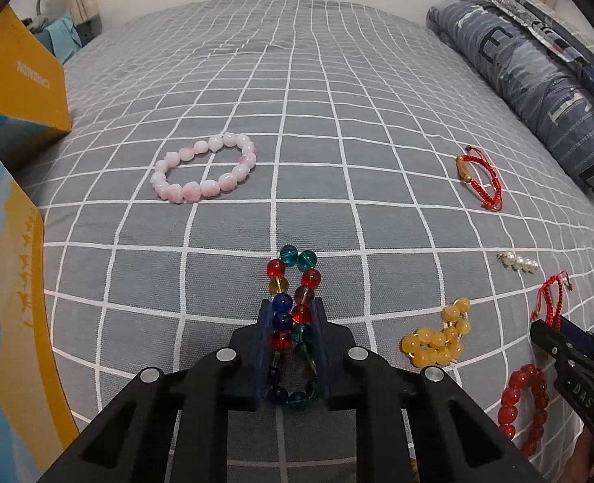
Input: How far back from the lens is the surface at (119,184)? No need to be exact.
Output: Approximately 15 cm.
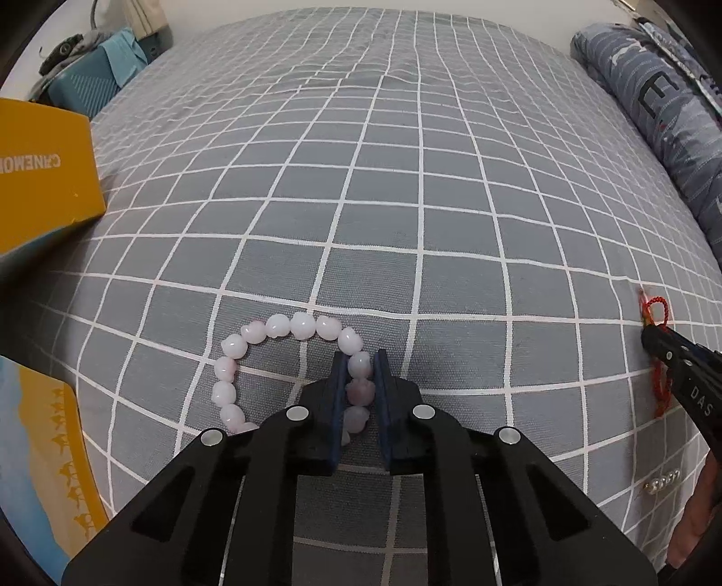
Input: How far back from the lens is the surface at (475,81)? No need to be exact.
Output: Approximately 31 cm.
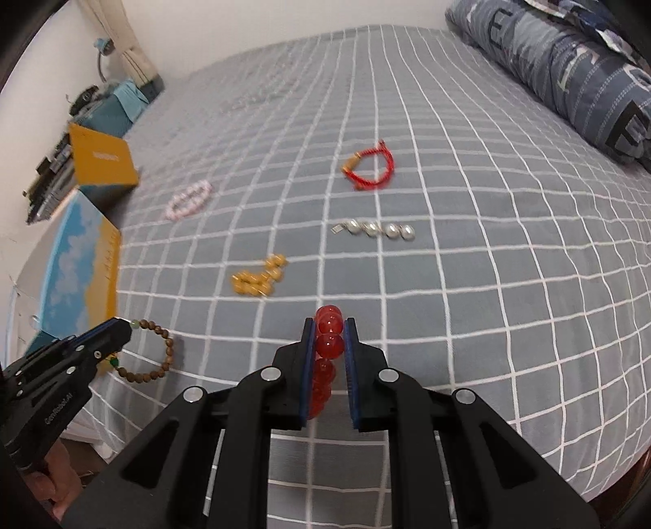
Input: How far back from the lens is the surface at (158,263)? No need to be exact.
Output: Approximately 25 cm.
